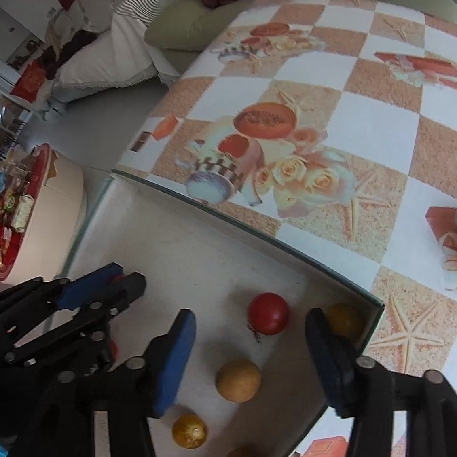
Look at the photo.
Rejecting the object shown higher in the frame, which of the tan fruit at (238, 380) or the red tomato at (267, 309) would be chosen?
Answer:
the tan fruit
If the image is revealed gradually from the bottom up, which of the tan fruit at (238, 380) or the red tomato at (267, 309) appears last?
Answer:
the red tomato
